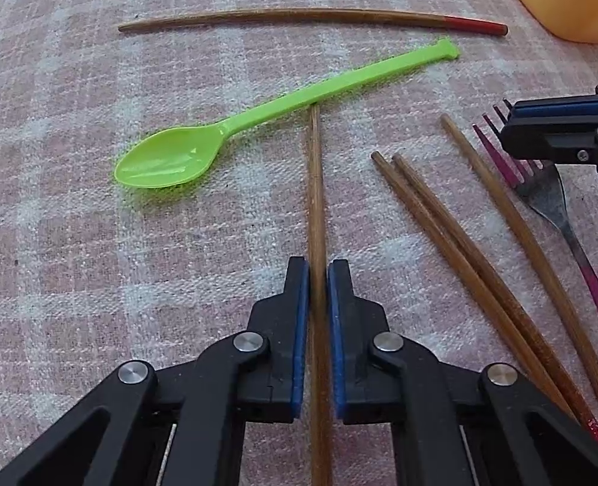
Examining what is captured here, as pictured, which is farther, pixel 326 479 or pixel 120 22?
pixel 120 22

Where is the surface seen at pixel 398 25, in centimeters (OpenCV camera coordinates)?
(5.2, -11.3, 16.5)

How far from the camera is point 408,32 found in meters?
0.166

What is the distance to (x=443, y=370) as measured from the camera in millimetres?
78

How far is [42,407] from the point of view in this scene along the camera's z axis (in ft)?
0.356

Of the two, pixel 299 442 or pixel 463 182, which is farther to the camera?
pixel 463 182

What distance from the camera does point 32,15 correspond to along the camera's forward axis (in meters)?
0.145

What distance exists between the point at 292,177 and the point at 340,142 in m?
0.025

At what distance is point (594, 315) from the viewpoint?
14.0cm

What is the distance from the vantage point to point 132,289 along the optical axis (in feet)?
0.408

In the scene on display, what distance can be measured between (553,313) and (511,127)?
0.087 meters

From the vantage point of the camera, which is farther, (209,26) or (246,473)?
(209,26)

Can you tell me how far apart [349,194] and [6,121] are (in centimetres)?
16.7

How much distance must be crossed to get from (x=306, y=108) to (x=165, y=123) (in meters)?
0.060

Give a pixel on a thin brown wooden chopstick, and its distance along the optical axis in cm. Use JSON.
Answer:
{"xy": [316, 181], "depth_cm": 13.9}

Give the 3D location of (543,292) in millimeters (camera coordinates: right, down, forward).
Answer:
(109, 27, 140)

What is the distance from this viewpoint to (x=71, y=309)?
0.119 meters

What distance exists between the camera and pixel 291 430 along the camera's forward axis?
119mm
